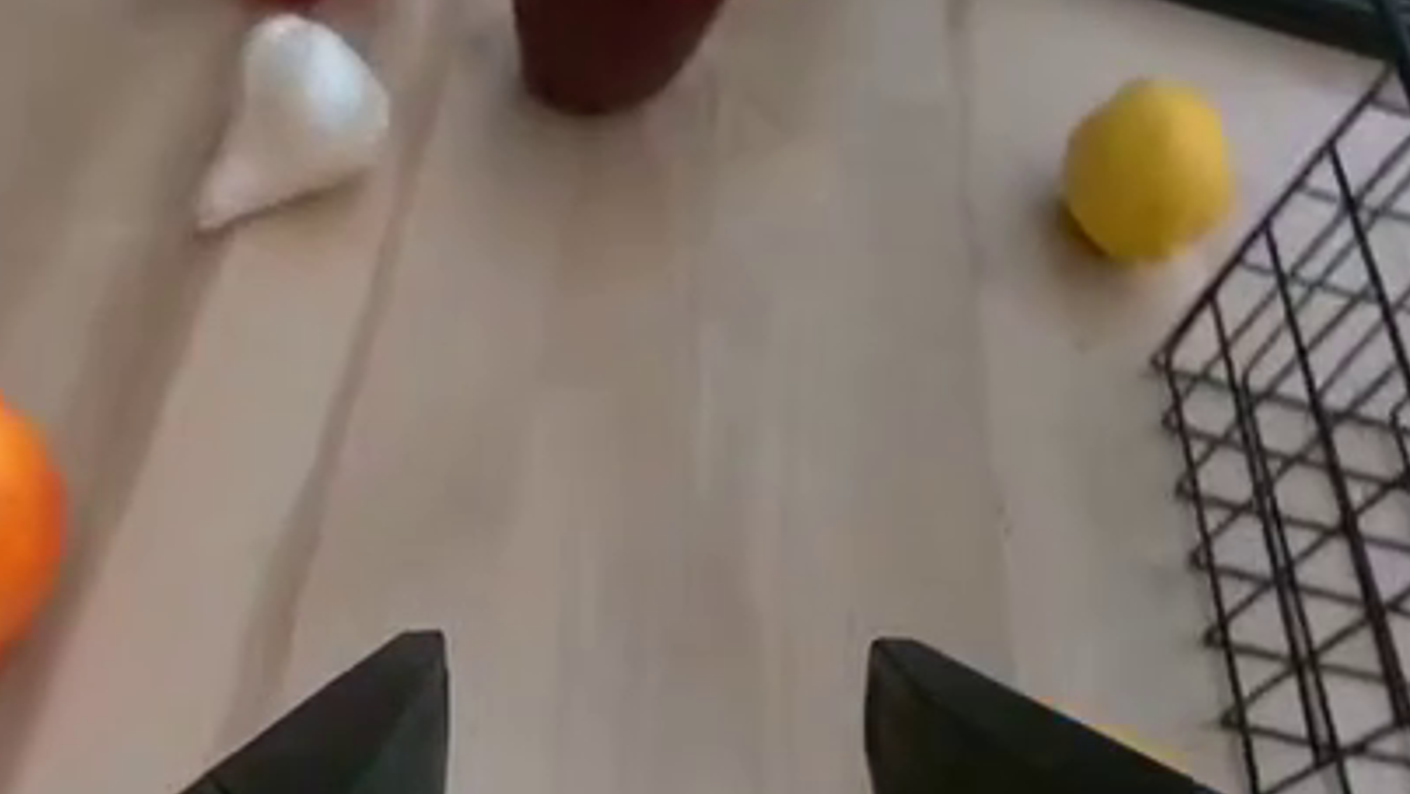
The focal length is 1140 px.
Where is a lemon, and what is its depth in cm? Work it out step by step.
Location: (1145, 159)
Edges: (1147, 82), (1147, 260)
Apparent size = 260 - 82 = 178 px
Physical size ~ 6.0 cm
Distance = focal length * physical size / apparent size = 1140 * 6.0 / 178 = 38.4 cm
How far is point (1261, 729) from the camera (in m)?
0.307
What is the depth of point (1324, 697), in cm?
31.8
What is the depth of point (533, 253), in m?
0.346
